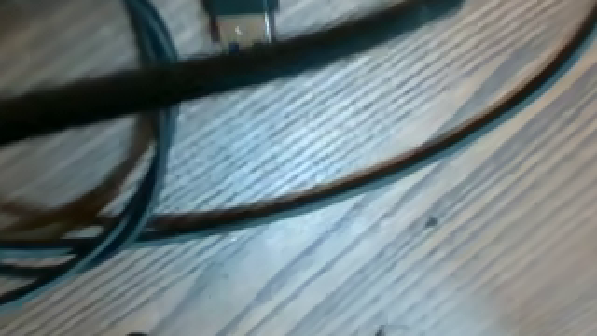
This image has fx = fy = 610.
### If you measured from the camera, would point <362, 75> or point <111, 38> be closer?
point <111, 38>

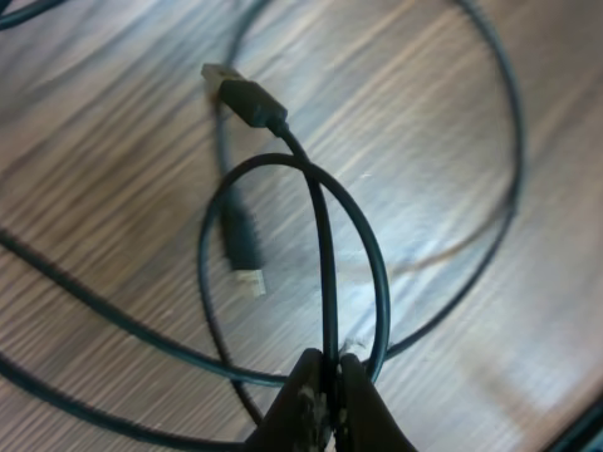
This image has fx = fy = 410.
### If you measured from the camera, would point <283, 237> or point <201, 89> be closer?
point <201, 89>

